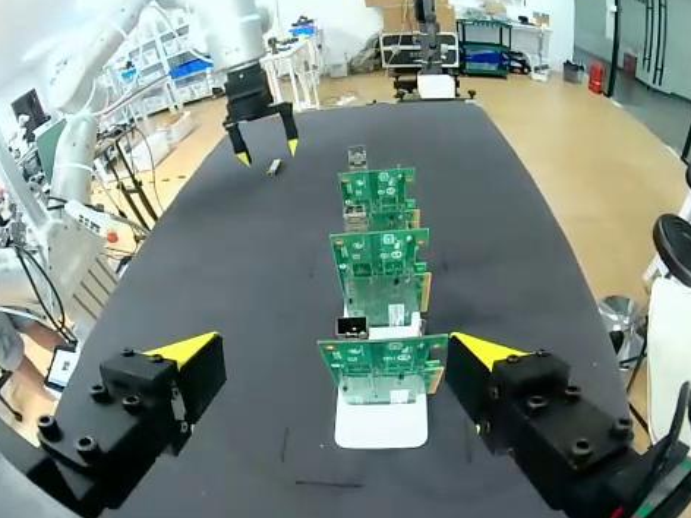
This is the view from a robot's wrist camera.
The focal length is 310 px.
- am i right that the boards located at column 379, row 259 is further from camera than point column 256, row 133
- Nope.
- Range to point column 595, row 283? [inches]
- 42.2 in.
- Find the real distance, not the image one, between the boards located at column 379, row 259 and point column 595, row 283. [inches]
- 55.5 in.
